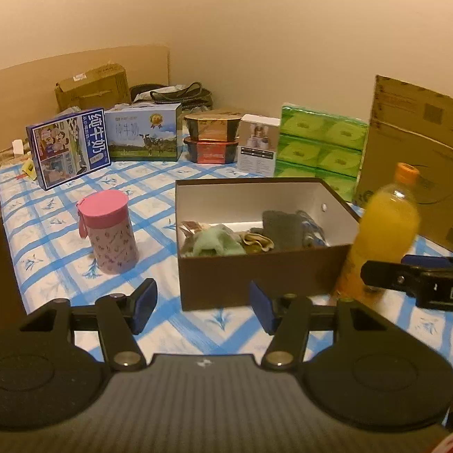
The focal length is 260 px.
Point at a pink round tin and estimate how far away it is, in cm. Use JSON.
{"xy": [109, 231], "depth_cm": 42.3}
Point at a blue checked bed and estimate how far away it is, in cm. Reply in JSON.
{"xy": [47, 240], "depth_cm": 54.5}
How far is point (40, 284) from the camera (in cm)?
42.9
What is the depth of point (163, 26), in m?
1.54
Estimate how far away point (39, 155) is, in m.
0.70
